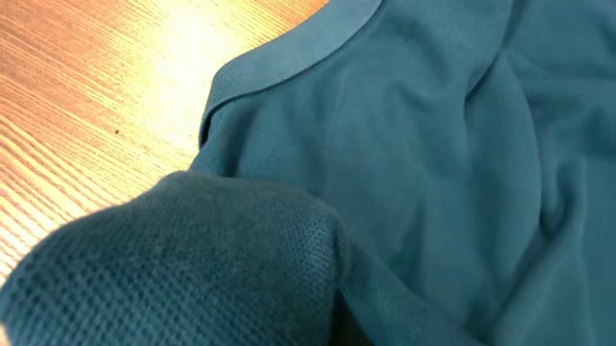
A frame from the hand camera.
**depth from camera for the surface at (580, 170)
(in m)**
0.204 m

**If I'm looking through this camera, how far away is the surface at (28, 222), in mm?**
210 mm

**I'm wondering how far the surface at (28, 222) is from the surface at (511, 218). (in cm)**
32.1 cm

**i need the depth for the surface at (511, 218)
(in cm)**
19.8 cm

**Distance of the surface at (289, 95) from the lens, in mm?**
214 mm

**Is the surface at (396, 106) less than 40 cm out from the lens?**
yes

